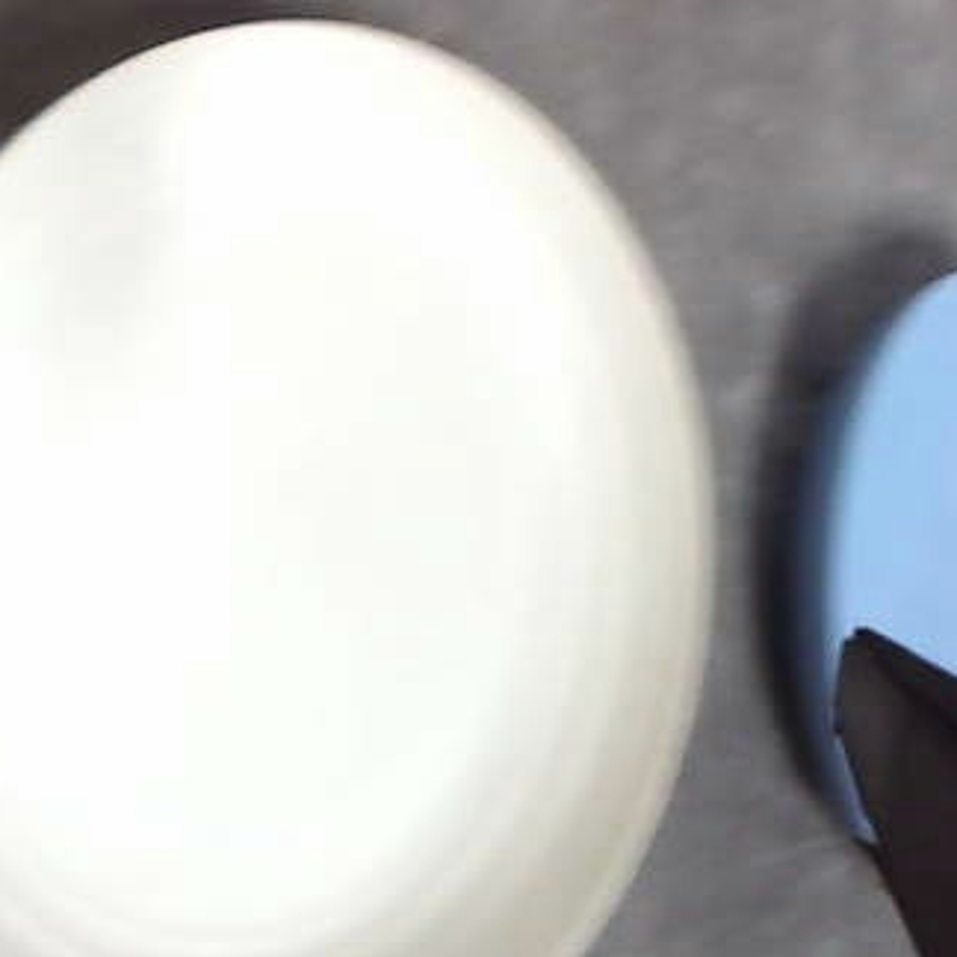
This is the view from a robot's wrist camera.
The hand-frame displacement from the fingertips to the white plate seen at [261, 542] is 0.02 m to the left, 0.06 m down and 0.13 m forward.
